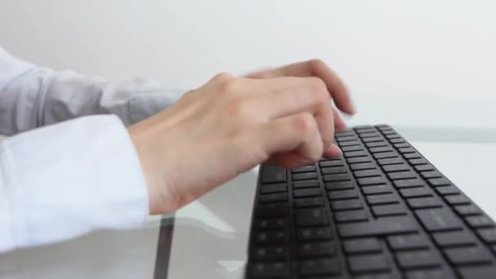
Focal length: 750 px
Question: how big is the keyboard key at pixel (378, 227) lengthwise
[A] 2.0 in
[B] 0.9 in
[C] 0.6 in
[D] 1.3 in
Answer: [D]

